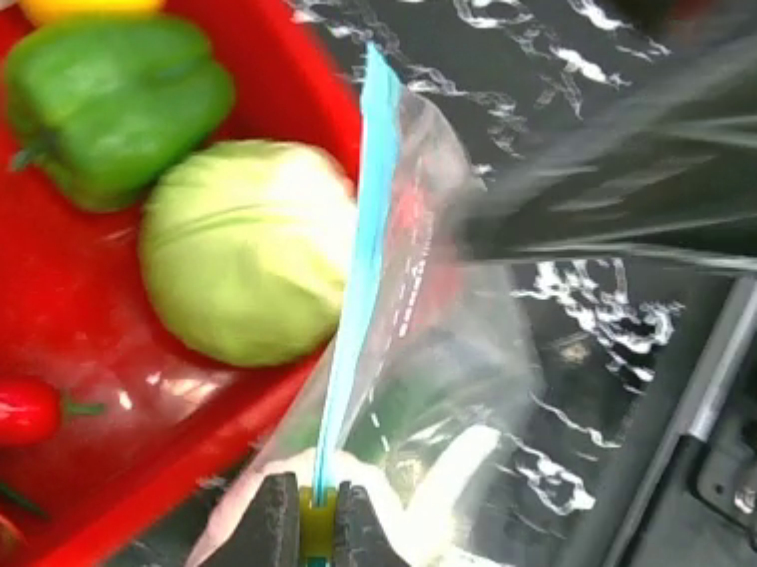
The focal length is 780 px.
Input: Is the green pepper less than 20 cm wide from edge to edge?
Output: Yes
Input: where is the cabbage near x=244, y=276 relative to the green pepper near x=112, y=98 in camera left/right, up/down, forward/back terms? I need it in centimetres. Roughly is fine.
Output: Right 5 cm, down 7 cm, back 0 cm
